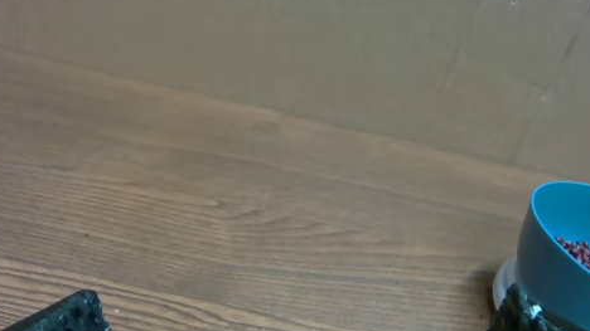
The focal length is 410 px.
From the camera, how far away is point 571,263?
0.253 metres

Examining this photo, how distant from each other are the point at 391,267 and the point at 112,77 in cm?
48.7

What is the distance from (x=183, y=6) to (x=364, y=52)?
10.30 inches

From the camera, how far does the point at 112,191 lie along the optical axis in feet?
1.261

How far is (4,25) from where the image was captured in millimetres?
617

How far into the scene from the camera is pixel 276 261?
0.347m

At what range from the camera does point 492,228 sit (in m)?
0.457

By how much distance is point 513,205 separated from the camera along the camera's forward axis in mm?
515

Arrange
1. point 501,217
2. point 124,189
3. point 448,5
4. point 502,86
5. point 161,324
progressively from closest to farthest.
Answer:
1. point 161,324
2. point 124,189
3. point 501,217
4. point 448,5
5. point 502,86

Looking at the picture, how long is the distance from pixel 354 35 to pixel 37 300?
1.560 feet

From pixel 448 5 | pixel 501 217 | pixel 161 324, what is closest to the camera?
pixel 161 324

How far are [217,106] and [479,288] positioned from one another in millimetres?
414

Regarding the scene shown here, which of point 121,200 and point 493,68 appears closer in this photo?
point 121,200

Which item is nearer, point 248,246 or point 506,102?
point 248,246

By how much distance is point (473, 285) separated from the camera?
1.208ft

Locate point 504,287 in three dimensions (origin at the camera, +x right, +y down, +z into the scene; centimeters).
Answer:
(17.6, 10.3, 33.6)

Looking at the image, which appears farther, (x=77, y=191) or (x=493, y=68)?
(x=493, y=68)

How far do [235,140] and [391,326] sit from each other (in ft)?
0.988

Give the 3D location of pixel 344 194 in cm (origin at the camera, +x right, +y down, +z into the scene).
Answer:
(5.6, 3.3, 46.0)

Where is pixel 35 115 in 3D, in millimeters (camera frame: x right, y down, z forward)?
(-298, -58, 477)

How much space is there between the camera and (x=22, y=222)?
1.082 feet

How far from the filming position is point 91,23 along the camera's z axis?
601 mm

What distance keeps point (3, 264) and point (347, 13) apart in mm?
474
